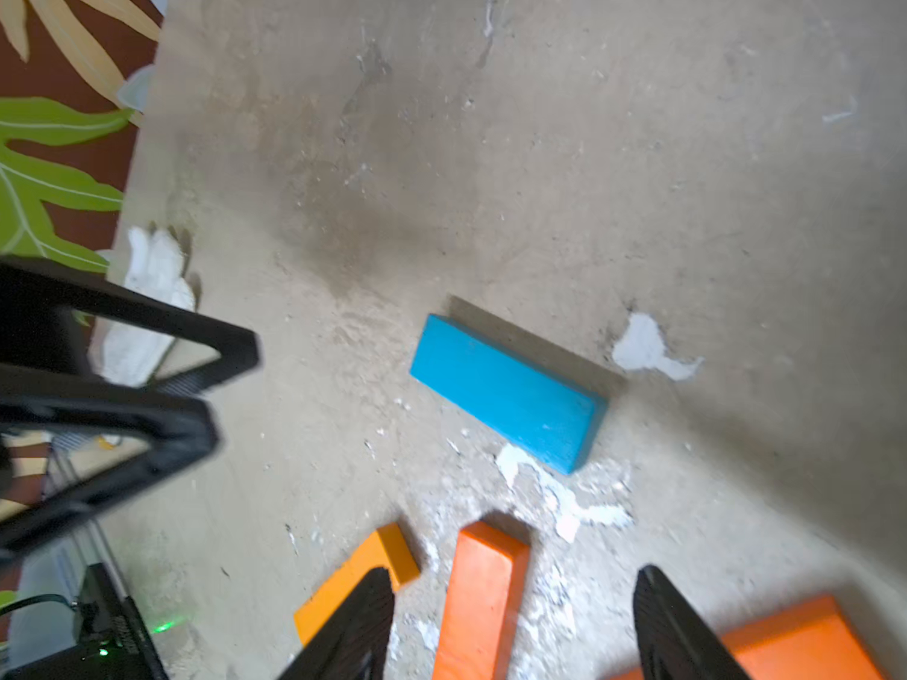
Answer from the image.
1. The orange building block at (x=800, y=651) is how far from the camera?
Approximately 11.4 centimetres
2. Depth estimate for the light blue block at (x=543, y=413), please.
Approximately 15.6 centimetres
3. I'm curious how wide the light blue block at (x=543, y=413) is.
Approximately 3.0 centimetres
